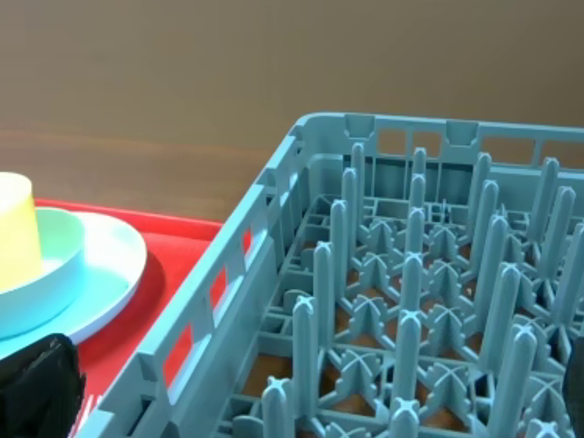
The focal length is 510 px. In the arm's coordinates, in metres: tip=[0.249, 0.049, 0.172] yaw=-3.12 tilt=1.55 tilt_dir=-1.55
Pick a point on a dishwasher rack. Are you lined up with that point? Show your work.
Dishwasher rack: pixel (293, 161)
Going straight down, the gripper lands: below the picture
Offset right in the picture ≈ -0.025 m
Offset up in the picture ≈ 0.318 m
Picture right, in the arm's axes = (cos(yaw), sin(yaw)) = (cos(-3.12), sin(-3.12)) = (-1.000, -0.022)
Picture up, in the arm's axes = (-sin(yaw), cos(yaw)) = (0.022, -1.000)
Move = offset right × picture right + offset up × picture up = -0.025 × (-1.000, -0.022) + 0.318 × (0.022, -1.000) = (0.032, -0.317) m
Target = tip + move = (0.249, 0.049) + (0.032, -0.317) = (0.281, -0.268) m
Length of the move = √(0.032² + (-0.317)²) = 0.319 m
Lined up (within 0.02 m)? 0.319 ≥ 0.02, so no
